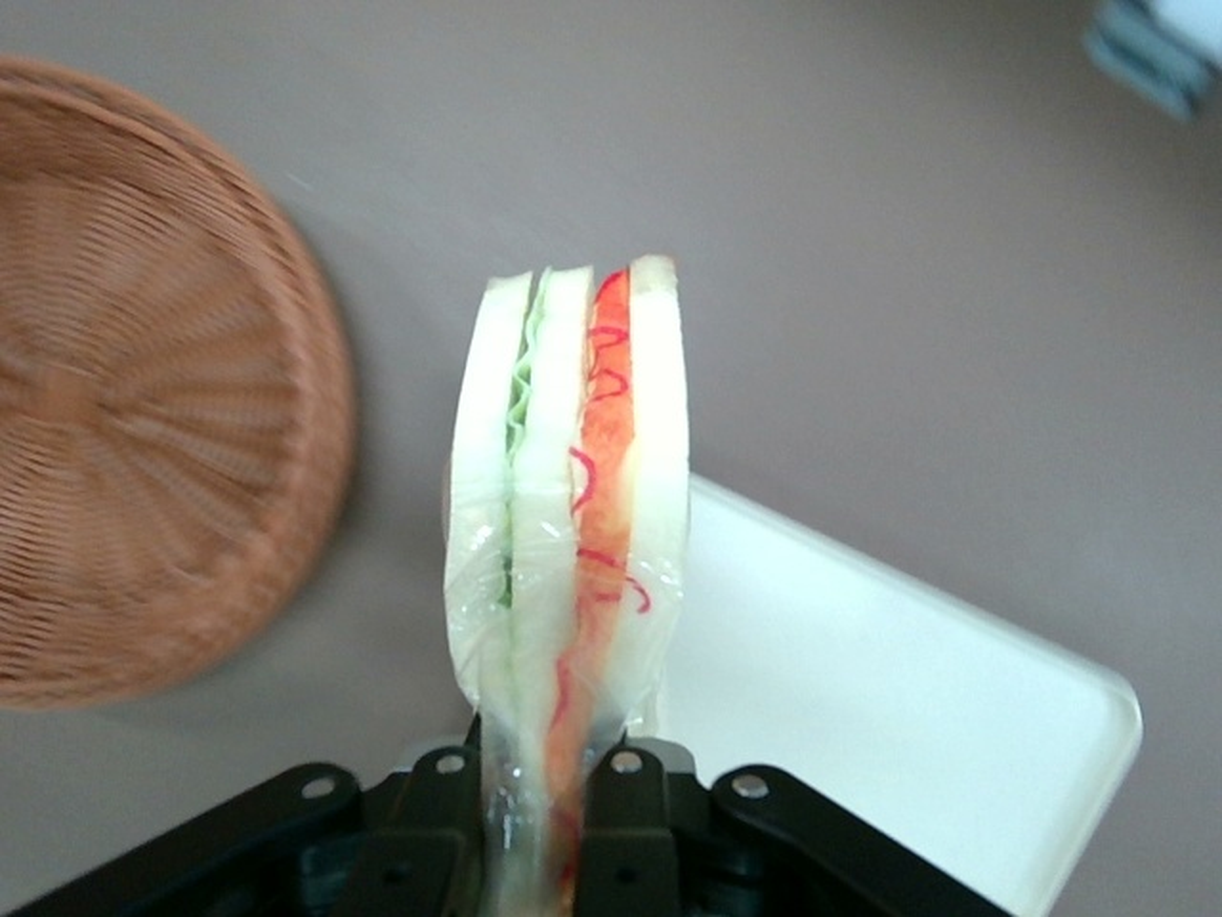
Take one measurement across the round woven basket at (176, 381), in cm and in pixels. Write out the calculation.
True size ~ 25.6 cm
Opposite edges: (176, 119), (176, 681)
Apparent size = 681 - 119 = 562 px
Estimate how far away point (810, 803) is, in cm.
10.5
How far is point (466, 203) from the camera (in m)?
0.39
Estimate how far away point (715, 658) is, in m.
0.43
